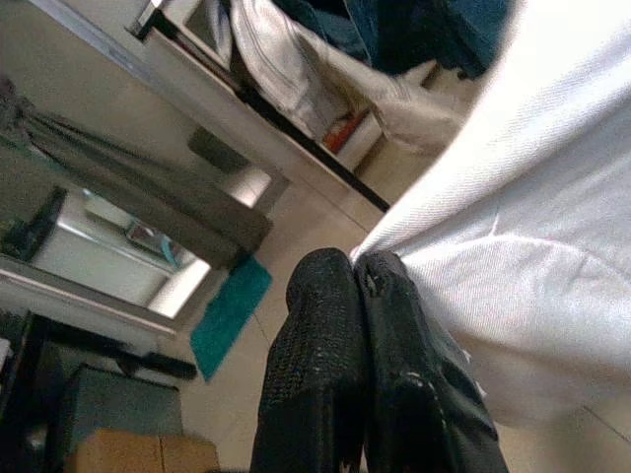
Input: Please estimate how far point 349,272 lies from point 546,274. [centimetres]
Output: 5.6 cm
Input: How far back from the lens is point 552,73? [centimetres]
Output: 8.1 cm
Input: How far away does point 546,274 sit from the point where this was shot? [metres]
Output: 0.102 m
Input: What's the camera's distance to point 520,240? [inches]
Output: 4.0 in
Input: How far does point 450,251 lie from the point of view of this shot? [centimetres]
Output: 10.1 cm
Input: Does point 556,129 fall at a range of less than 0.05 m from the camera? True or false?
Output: False
